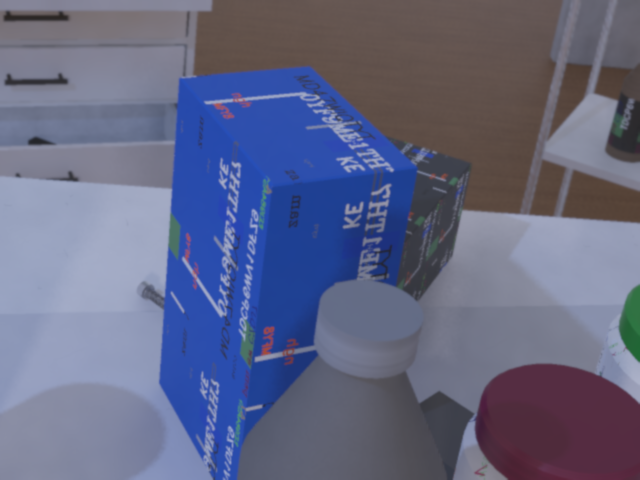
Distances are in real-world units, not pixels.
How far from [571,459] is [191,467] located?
0.702 feet

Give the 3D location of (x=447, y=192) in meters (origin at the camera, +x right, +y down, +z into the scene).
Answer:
(0.073, -0.027, 0.682)

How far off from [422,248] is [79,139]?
6.013ft

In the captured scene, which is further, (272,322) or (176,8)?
(176,8)

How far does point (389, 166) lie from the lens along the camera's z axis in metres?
0.473

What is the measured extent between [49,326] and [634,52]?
10.104ft

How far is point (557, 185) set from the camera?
280.8 centimetres

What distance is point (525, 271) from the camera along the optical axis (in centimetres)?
75.0

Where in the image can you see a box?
[266, 241]

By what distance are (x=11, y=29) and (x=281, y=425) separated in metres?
1.944

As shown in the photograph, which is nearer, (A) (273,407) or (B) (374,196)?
(A) (273,407)

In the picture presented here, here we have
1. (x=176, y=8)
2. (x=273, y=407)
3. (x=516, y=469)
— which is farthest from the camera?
(x=176, y=8)

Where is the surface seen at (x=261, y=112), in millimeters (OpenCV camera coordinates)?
(-25, -54, 500)

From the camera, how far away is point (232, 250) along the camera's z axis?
493 millimetres

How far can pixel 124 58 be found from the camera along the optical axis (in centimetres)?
226.3

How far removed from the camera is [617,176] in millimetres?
1639

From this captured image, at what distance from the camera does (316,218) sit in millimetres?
466

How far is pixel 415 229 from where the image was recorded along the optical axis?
64.2cm
